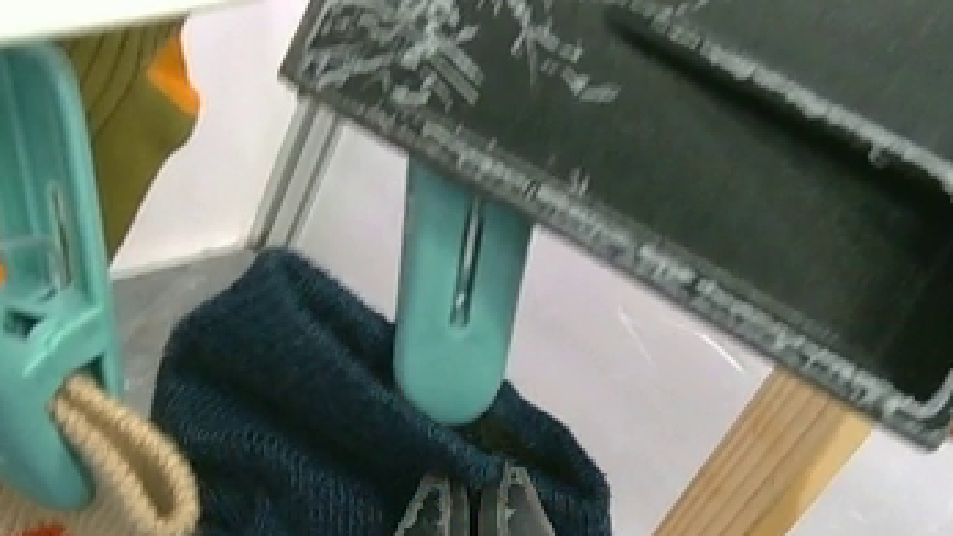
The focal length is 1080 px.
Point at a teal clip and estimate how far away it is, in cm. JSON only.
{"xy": [465, 246], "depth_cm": 13.4}
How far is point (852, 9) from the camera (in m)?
0.109
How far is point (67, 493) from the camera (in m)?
0.125
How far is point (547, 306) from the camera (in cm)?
79.0
